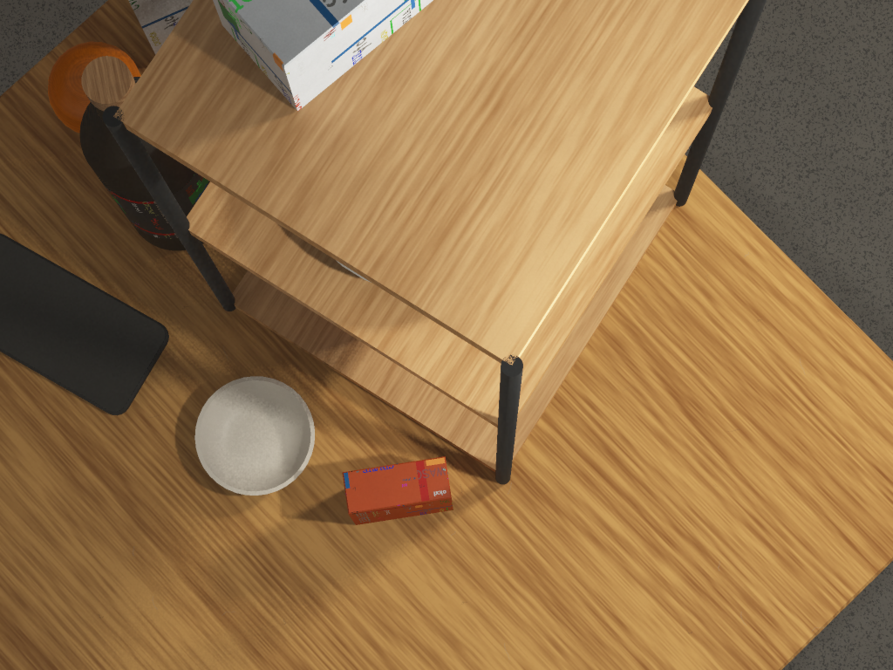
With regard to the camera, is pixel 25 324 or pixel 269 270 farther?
pixel 25 324

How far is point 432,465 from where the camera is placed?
142.3 cm

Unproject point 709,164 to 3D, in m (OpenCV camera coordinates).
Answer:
(0.297, -0.193, 2.358)

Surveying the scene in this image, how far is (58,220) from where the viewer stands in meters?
1.549

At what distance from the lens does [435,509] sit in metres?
1.477

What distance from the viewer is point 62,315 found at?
1527mm

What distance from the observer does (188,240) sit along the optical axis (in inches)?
51.38

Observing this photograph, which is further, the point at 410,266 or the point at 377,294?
the point at 377,294

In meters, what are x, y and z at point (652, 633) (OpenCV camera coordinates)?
(0.147, 0.213, 1.487)

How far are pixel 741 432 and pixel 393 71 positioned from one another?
55.6cm

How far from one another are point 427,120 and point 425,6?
0.060 m

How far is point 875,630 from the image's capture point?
2262 millimetres

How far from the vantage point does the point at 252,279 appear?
1524mm

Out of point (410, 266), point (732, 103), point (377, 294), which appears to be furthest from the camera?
point (732, 103)

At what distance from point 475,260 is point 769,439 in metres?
0.535

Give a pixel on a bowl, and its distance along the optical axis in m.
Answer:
(255, 435), 1.513 m

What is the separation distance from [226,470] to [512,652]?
9.57 inches

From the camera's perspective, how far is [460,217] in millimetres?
1039
